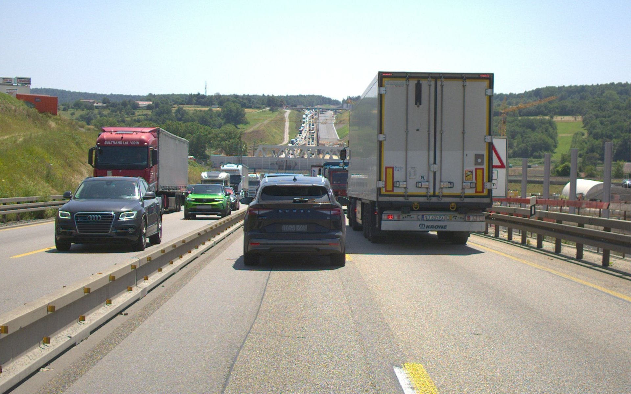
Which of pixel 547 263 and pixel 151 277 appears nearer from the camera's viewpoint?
pixel 151 277

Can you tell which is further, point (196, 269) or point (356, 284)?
point (196, 269)

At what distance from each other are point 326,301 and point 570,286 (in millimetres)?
4490

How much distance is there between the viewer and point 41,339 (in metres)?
8.93

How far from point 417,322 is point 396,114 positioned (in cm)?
1278

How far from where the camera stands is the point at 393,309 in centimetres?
1341

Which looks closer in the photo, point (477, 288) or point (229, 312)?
point (229, 312)

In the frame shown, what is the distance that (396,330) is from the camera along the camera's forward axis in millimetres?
11501

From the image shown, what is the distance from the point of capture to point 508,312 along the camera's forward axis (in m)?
13.3

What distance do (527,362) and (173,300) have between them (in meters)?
5.80

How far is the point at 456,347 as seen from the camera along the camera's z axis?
10301 millimetres

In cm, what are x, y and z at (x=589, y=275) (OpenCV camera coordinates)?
(457, 136, 1867)

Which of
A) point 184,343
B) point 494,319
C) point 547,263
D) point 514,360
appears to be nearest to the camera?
point 514,360

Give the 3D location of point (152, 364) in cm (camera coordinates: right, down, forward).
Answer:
(-132, 139, 920)

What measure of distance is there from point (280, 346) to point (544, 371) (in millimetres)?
2484

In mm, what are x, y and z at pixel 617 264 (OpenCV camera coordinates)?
(5654, 1322, 20973)

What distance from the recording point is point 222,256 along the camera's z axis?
22.2 m

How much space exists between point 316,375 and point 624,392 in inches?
91.3

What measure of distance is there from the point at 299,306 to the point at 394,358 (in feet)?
13.0

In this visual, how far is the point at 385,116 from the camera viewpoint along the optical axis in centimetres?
2579

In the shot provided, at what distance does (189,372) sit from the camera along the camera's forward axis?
899 cm

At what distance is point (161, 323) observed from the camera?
465 inches

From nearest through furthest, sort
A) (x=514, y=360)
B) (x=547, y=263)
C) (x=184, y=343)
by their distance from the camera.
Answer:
(x=514, y=360), (x=184, y=343), (x=547, y=263)
